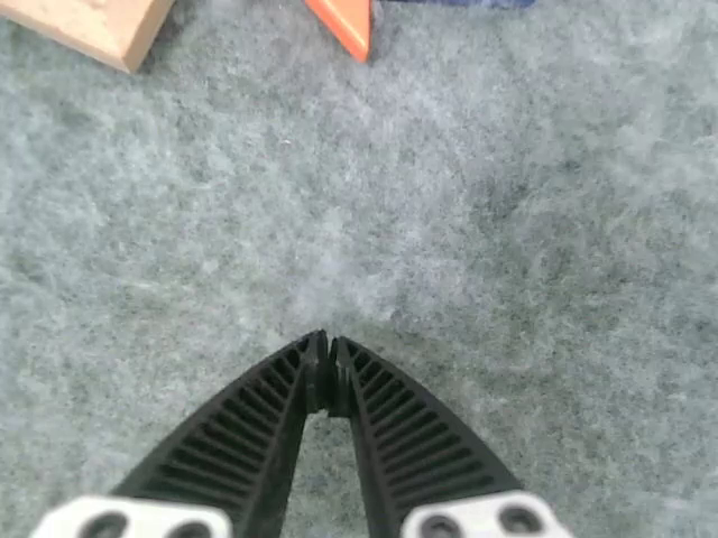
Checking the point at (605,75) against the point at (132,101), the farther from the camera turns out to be the point at (605,75).
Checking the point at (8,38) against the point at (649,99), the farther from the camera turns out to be the point at (649,99).
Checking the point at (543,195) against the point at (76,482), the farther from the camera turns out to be the point at (543,195).
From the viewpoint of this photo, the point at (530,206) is 0.142 m away.
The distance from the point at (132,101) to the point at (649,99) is 0.143 m.
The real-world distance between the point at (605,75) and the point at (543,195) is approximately 0.041 m.
